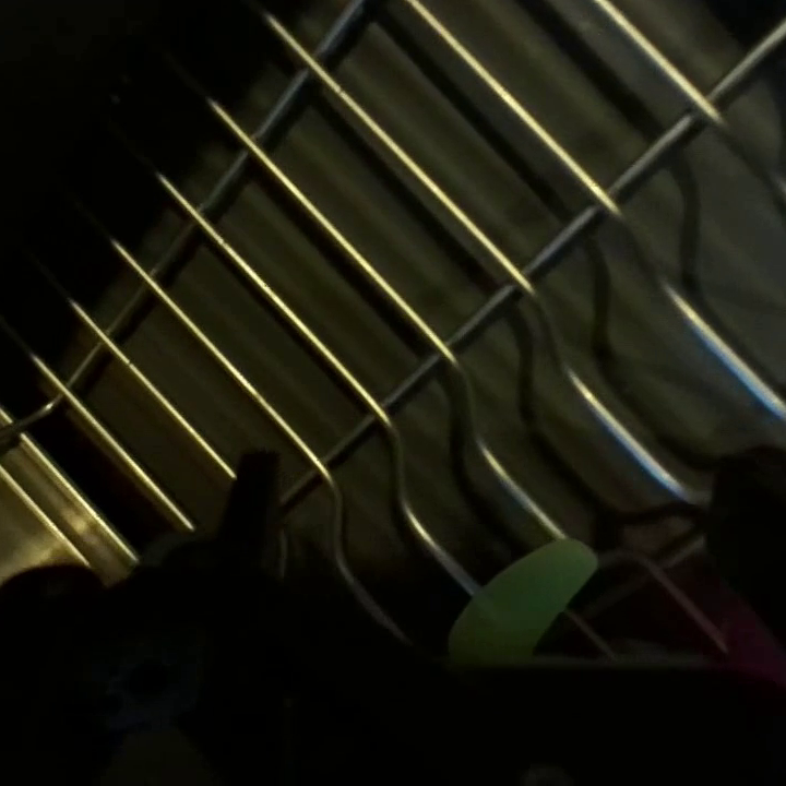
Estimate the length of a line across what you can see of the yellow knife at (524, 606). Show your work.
Real size ≈ 2.0 cm
Edges: (490, 581), (550, 626)
Apparent size = √((550 - 490)² + (626 - 581)²) = 75 px
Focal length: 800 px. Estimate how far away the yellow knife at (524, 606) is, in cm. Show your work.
Depth = focal length × real size / apparent size = 800 × 2.0 / 75 = 21.3 cm
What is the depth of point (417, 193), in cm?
24.3
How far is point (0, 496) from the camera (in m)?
0.289
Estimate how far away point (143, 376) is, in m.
0.299
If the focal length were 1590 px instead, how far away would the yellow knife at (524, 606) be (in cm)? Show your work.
Depth = focal length × real size / apparent size = 1590 × 2.0 / 75 = 42.4 cm
